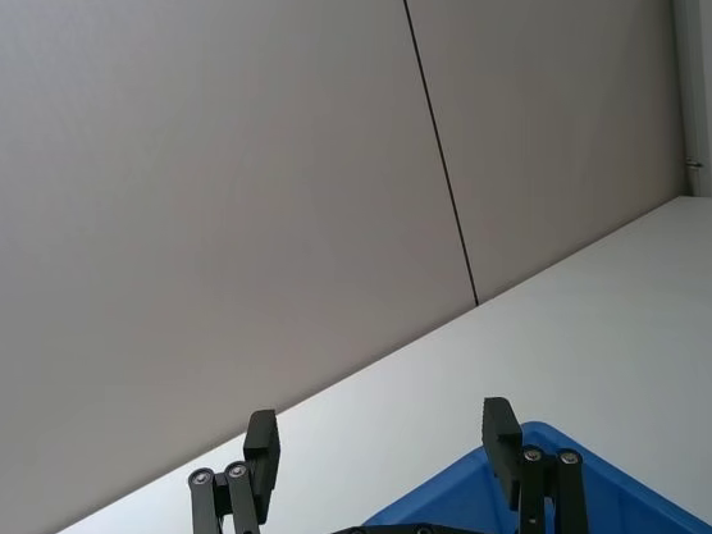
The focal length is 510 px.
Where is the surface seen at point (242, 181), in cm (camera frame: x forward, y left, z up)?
(49.3, 11.1, 8.4)

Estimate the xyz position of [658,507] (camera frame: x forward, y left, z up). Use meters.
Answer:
(0.254, -0.151, -0.120)

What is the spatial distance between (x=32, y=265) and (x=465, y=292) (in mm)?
473

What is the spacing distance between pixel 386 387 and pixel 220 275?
205 millimetres

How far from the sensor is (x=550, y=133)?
662 mm

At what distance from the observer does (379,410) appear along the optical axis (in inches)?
19.76

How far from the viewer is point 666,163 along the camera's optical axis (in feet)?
2.54

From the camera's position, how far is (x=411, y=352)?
0.58 metres

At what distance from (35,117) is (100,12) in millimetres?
105

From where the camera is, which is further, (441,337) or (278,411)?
(441,337)

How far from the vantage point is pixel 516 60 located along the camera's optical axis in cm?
61.5

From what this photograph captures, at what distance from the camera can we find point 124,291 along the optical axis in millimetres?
459

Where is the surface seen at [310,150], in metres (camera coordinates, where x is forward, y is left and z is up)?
(0.521, 0.047, 0.121)

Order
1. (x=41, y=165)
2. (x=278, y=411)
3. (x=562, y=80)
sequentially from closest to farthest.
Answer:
(x=41, y=165) → (x=278, y=411) → (x=562, y=80)

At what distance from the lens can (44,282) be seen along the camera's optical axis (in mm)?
428

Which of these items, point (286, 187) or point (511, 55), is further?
point (511, 55)

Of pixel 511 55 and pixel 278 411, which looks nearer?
pixel 278 411

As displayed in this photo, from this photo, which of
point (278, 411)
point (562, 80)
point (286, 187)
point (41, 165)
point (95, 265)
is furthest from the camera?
point (562, 80)

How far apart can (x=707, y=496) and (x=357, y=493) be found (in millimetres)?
243

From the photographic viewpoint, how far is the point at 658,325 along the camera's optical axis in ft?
1.68

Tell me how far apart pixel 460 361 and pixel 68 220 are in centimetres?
40.2

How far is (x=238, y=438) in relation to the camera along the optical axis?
0.52 m

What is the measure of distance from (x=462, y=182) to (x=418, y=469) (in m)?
0.34
